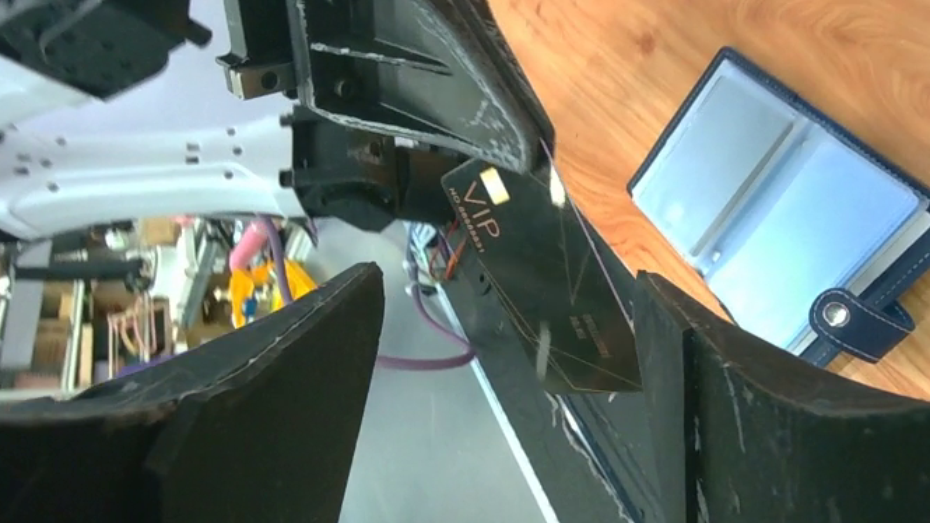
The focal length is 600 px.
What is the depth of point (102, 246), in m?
1.25
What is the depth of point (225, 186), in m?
0.41
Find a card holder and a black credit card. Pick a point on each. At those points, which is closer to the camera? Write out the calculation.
Card holder: at (809, 231), depth ≈ 27.1 cm
Black credit card: at (520, 220), depth ≈ 18.5 cm
Compare the depths: 18.5 < 27.1
Answer: black credit card
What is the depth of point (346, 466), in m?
0.12
